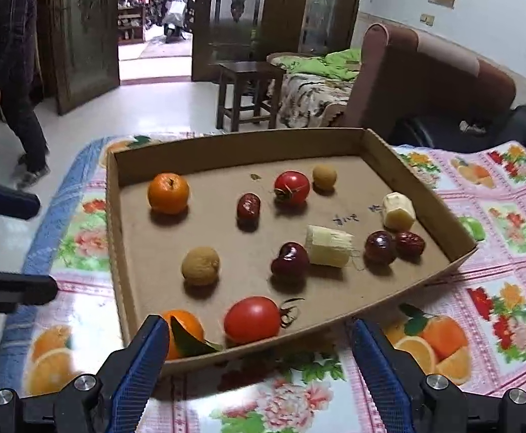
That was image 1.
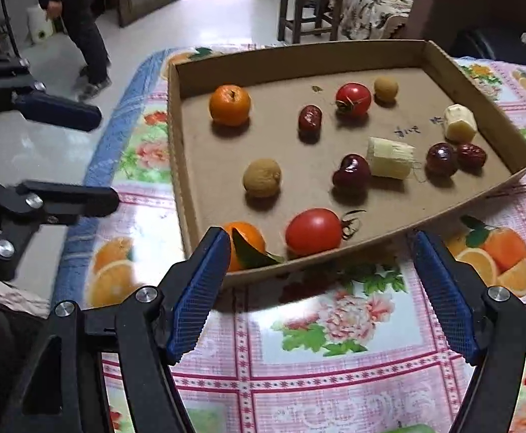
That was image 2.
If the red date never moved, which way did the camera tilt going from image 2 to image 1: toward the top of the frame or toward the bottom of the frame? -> Toward the top of the frame.
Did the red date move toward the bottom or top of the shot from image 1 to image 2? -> Top.
